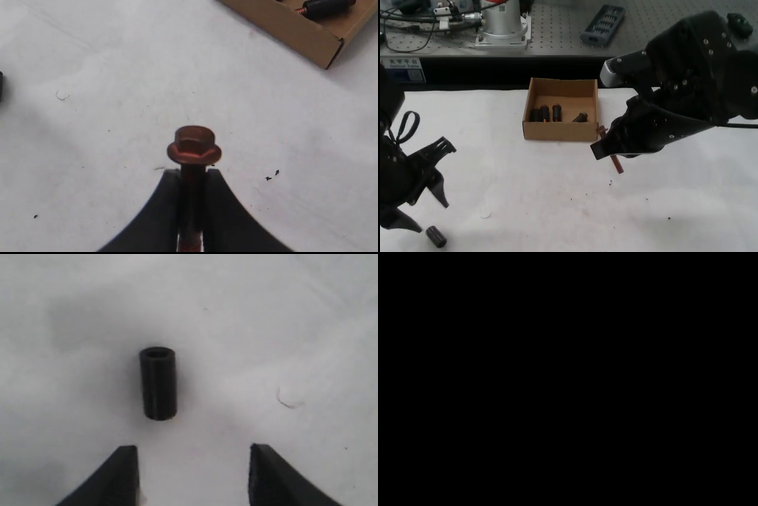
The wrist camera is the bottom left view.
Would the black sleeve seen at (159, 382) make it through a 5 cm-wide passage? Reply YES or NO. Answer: YES
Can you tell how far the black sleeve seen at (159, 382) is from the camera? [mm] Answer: Looks like 171 mm.
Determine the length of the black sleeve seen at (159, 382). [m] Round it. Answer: close to 0.04 m
